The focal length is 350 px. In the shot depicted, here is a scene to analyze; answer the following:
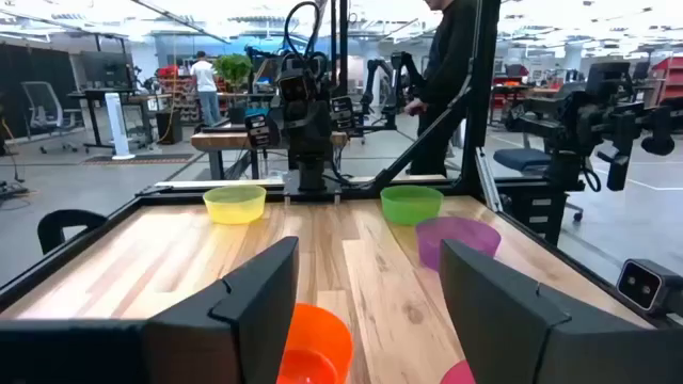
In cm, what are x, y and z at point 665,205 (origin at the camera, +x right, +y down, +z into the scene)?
(306.7, 9.8, 326.1)

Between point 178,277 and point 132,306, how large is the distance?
68 mm

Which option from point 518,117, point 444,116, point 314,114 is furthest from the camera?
point 518,117

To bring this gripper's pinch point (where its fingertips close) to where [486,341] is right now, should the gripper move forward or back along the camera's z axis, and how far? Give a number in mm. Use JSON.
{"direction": "back", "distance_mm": 32}

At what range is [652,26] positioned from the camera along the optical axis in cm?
390.7

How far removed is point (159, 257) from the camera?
0.516 m

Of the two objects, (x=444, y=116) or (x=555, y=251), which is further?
(x=444, y=116)

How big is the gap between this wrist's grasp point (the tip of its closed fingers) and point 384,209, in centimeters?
56.0

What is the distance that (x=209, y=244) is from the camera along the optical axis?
0.556 metres

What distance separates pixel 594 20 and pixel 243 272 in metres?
5.433

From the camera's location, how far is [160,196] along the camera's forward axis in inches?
28.99

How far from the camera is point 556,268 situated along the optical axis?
48.7 centimetres

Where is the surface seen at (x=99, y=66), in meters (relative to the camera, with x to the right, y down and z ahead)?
(-3.306, -1.741, 4.628)

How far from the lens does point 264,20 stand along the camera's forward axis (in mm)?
4415

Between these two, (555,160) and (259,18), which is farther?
(259,18)

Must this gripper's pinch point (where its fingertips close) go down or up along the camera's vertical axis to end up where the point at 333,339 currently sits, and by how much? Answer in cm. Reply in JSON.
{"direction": "down", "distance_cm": 11.6}

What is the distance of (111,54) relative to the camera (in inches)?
182.07

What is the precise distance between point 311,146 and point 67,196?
361.8cm

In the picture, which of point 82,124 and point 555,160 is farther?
point 82,124

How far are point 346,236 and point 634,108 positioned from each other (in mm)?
603

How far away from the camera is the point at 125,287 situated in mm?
439

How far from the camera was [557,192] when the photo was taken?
2.675ft

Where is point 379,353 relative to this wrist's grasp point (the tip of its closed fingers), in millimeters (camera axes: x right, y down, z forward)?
(24, 135, 225)

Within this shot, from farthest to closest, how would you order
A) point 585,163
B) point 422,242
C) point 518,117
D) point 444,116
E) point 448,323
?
point 518,117
point 585,163
point 444,116
point 422,242
point 448,323

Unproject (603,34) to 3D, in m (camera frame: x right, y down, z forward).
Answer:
(3.130, -1.936, 4.119)

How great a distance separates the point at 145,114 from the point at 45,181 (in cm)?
158.4

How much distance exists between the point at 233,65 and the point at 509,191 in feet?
6.389
